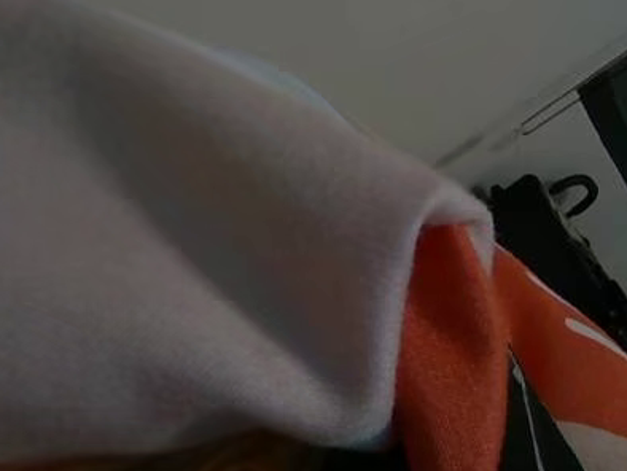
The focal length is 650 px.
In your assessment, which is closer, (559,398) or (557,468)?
(557,468)

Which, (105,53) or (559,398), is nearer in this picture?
(105,53)

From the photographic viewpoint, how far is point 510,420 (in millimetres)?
71

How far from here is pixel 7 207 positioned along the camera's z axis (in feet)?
0.225

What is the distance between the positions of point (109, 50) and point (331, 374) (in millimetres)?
41

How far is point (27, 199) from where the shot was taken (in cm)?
6.9

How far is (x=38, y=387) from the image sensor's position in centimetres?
6.8

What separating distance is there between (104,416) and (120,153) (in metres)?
0.028

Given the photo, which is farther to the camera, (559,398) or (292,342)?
(559,398)

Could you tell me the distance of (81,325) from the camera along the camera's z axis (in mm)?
65

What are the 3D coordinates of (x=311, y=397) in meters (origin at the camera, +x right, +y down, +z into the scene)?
(0.000, 0.017, 0.066)

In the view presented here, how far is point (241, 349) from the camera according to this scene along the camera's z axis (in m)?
0.066

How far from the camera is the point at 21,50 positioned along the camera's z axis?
0.236 ft

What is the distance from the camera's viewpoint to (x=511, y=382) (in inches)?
3.01

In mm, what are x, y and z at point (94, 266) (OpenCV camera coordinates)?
(-21, 3, 67)

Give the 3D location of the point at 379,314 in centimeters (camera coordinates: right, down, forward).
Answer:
(0.7, 0.8, 6.4)

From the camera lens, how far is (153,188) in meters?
0.071

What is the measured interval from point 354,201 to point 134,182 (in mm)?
24

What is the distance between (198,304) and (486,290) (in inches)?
1.20
